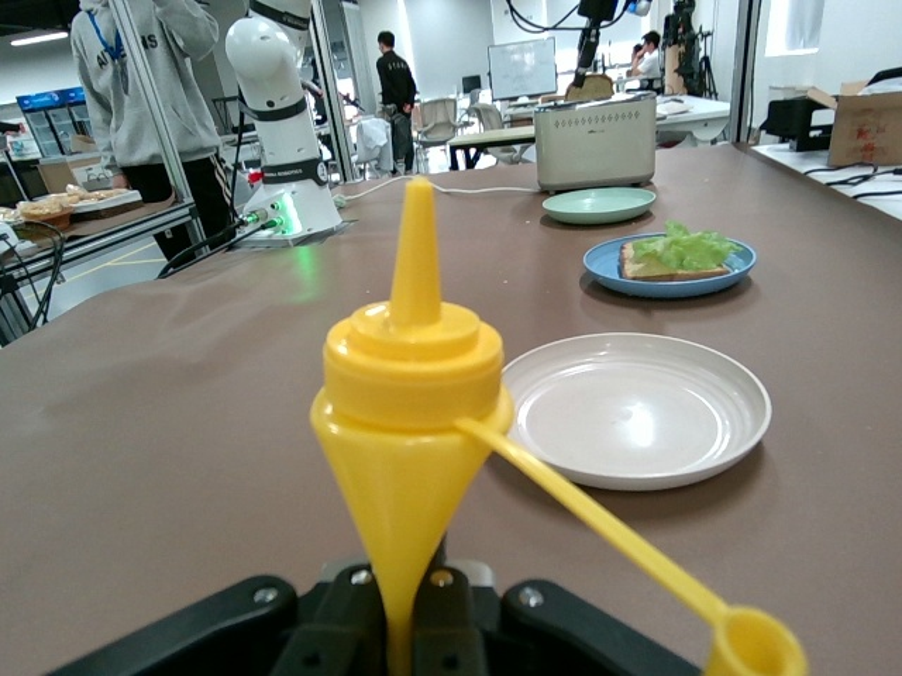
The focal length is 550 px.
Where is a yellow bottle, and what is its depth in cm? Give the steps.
Location: (412, 362)
Endpoints: (320, 392), (485, 458)
Span in pixels = √((485 − 320)² + (458 − 392)²) = 178 px
Actual span ≈ 3.6 cm
Depth = focal length × actual span ÷ span in pixels = 550 × 3.6 ÷ 178 = 11.1 cm
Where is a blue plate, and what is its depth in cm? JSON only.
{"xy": [602, 259], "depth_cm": 71.0}
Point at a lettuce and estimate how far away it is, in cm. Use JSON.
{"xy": [684, 249], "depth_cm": 63.2}
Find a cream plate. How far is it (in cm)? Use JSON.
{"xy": [627, 411], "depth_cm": 41.5}
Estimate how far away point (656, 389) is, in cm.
43.7
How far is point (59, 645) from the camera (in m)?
0.292
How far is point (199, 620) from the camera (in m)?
0.103
